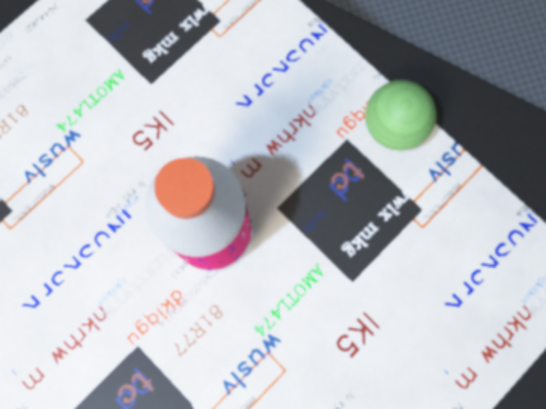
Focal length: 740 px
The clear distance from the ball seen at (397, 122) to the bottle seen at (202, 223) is 10.2 cm.
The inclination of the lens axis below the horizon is 79°.
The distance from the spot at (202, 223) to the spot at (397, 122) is 17.0 cm.
